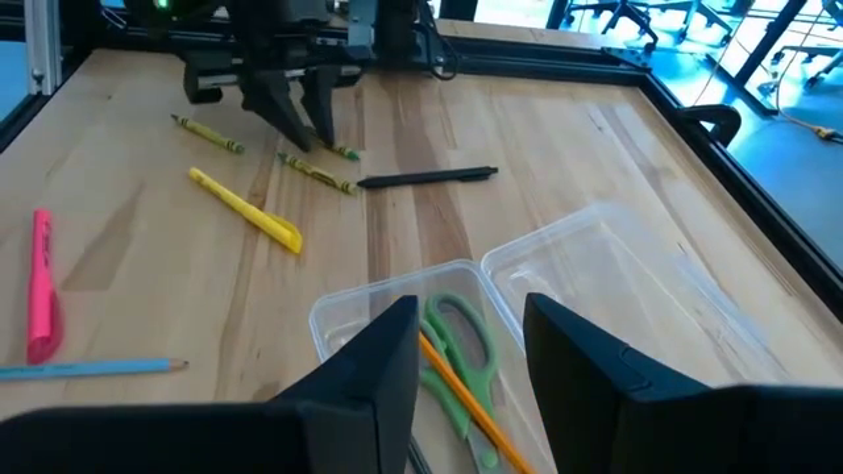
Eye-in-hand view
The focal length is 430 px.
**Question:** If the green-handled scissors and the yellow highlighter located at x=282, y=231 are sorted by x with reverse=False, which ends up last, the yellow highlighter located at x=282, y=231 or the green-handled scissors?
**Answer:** the green-handled scissors

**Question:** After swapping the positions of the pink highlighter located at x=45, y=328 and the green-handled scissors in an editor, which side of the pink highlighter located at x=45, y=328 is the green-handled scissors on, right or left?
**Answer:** left

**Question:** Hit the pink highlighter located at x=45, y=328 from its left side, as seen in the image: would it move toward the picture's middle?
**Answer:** yes

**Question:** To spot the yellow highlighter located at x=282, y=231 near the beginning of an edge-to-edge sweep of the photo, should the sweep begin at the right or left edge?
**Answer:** left

